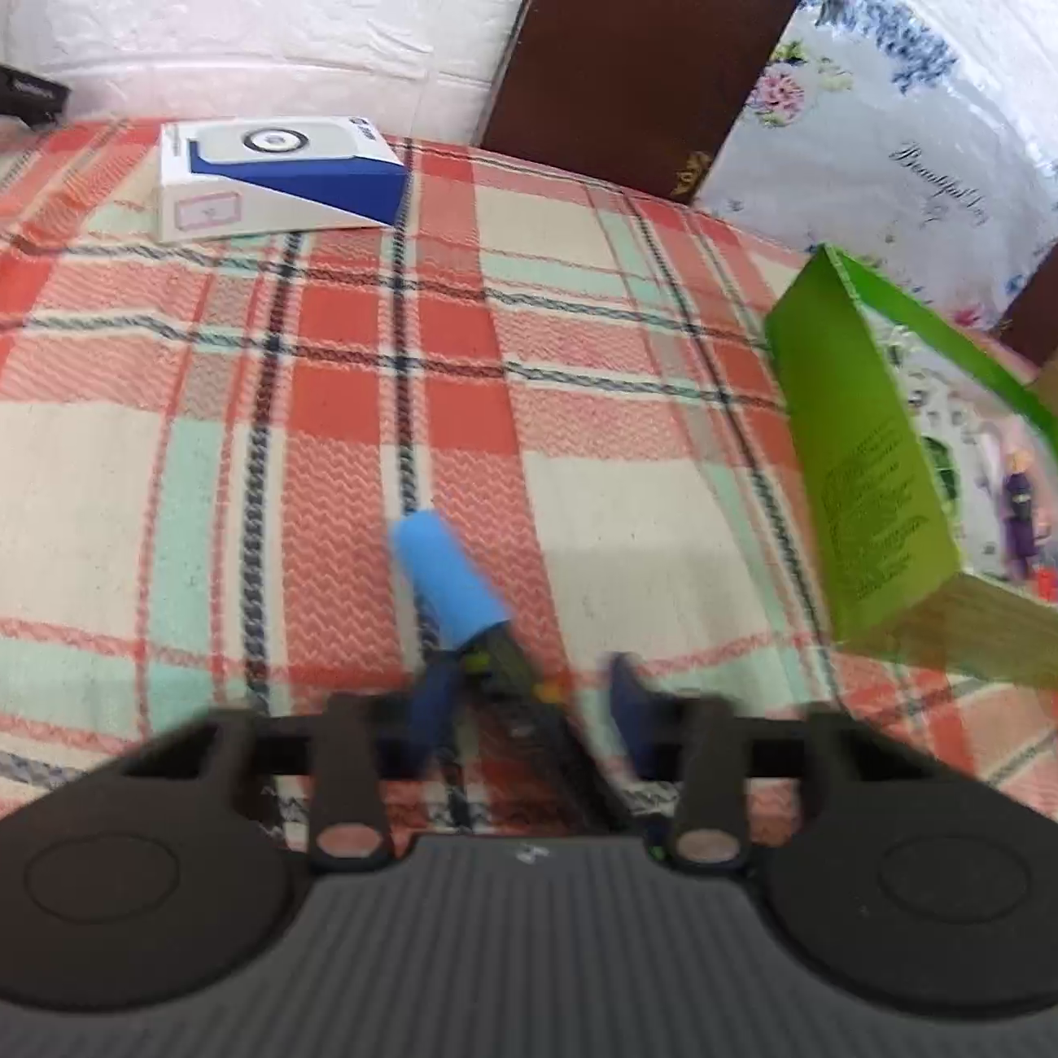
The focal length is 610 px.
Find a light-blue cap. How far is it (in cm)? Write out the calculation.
Pixel: (450, 582)
Edges: (413, 593), (471, 560)
Apparent size = √((471 - 413)² + (593 - 560)²) = 67 px
Actual size ≈ 1.8 cm
Depth = focal length · actual size / apparent size = 610 · 1.8 / 67 = 16.4 cm
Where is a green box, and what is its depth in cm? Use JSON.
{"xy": [861, 471], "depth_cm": 21.6}
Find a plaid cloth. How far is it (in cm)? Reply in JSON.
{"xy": [217, 456], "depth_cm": 16.8}
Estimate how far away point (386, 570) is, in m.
0.169
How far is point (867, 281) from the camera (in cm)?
28.4
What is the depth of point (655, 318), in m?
0.283
